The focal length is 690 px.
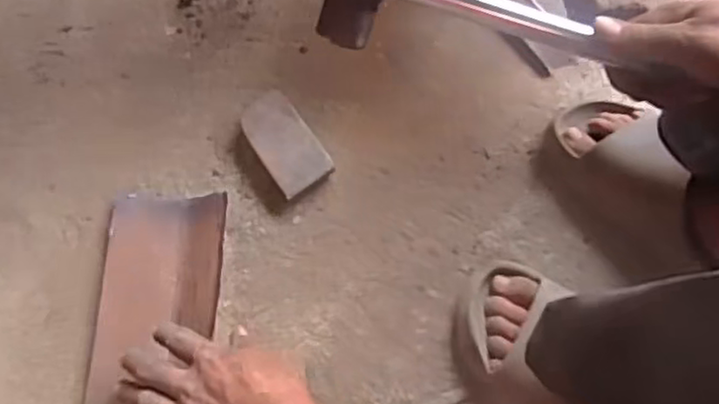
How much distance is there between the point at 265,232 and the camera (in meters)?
0.67

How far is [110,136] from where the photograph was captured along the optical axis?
2.282ft

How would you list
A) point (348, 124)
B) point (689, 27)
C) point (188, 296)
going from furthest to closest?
1. point (348, 124)
2. point (188, 296)
3. point (689, 27)

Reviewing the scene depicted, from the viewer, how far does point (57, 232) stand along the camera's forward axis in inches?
25.72

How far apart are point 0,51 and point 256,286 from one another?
39.2 centimetres

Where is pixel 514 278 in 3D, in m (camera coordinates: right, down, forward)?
(0.140, 0.066, 0.640)

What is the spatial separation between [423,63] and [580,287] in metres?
0.28

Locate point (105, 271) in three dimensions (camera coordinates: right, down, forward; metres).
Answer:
(-0.233, 0.061, 0.641)

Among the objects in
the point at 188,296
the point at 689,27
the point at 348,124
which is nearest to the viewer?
the point at 689,27

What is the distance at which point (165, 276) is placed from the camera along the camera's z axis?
64.1 cm

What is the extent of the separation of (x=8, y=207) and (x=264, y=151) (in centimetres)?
25.3

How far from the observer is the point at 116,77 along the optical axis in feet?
2.39

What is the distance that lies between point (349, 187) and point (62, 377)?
0.30m

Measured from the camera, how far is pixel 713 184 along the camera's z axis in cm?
59.8

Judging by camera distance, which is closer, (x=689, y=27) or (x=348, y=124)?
(x=689, y=27)

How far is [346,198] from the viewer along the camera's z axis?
683 millimetres

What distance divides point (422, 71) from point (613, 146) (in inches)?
8.40

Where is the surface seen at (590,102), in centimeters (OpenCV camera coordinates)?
(23.9, -10.6, 71.2)

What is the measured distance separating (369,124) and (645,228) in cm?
28.2

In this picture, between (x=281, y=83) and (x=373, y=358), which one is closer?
(x=373, y=358)

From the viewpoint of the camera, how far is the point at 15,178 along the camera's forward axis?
675 millimetres

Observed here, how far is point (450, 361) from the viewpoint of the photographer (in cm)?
63.4
